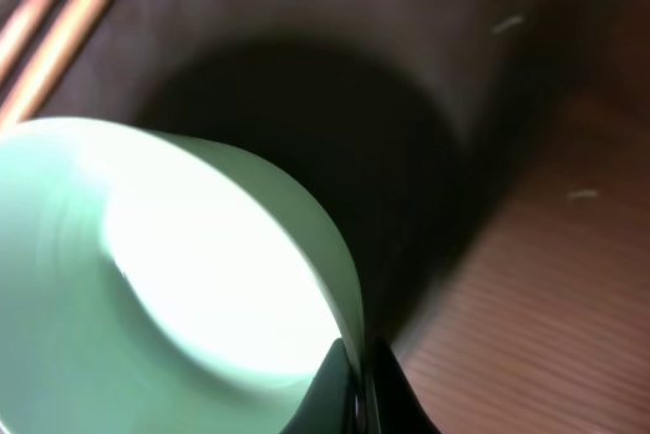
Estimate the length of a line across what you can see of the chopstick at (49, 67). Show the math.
Physical span ~ 1.1 cm
Opposite edges: (32, 56), (60, 75)
Span in pixels = sqrt((60 - 32)**2 + (75 - 56)**2) = 34 px
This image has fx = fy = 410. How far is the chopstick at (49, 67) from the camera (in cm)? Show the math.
Depth = focal length * physical span / span in pixels = 410 * 1.1 / 34 = 13.3 cm
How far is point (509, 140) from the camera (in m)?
0.115
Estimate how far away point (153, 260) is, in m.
0.140
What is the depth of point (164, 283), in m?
0.143
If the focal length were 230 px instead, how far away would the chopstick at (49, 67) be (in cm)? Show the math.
Depth = focal length * physical span / span in pixels = 230 * 1.1 / 34 = 7.4 cm
